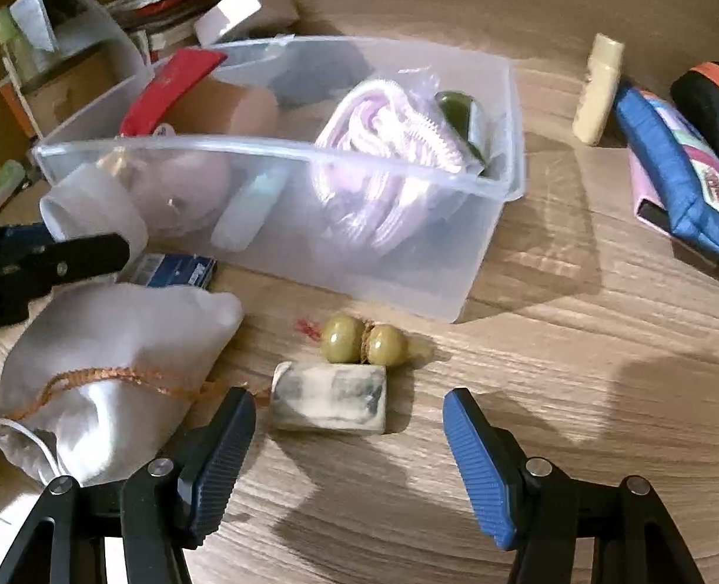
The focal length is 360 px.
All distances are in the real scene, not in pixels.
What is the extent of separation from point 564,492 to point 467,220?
7.8 centimetres

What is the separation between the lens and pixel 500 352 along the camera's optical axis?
140 mm

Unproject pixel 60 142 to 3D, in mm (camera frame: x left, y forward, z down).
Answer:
(185, 155, -97)

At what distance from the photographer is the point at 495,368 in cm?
13.6

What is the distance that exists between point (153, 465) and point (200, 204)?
0.108 metres

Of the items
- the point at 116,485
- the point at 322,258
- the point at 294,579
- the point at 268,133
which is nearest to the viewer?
the point at 116,485

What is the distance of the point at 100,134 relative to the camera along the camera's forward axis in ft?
0.604

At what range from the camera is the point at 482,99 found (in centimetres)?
20.1

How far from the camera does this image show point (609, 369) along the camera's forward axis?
13.1 cm

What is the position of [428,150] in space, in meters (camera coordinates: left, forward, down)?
(-0.030, 0.148, -0.061)

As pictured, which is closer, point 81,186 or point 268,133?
point 81,186

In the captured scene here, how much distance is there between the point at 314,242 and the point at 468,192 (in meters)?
0.066

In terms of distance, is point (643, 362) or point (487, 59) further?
point (487, 59)

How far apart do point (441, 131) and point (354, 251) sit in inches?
2.73

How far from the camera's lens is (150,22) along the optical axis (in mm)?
208

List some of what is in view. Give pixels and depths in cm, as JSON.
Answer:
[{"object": "light wood-grain worktop", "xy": [558, 362], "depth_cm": 13.5}]

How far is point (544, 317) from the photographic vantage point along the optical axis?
15.0 centimetres

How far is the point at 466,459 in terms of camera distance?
9.0 centimetres
